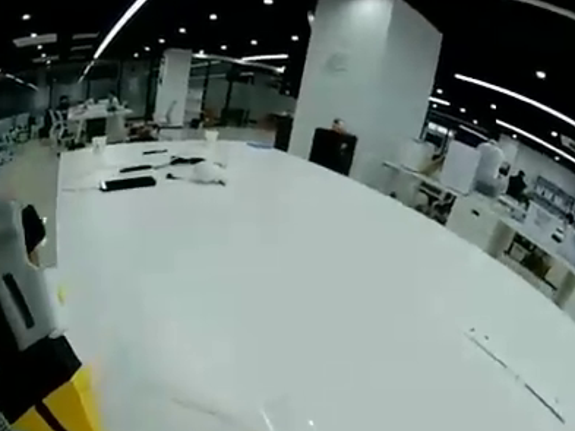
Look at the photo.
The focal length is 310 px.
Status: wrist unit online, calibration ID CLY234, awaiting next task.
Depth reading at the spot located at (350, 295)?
19.7 inches
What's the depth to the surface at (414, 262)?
27.5 inches
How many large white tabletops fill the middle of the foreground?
There is one large white tabletop in the foreground.
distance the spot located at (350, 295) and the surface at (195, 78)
238.1 inches
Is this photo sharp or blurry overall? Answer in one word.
Blurry
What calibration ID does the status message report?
The calibration ID is CLY234.
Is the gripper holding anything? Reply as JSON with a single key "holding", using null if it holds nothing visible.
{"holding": null}
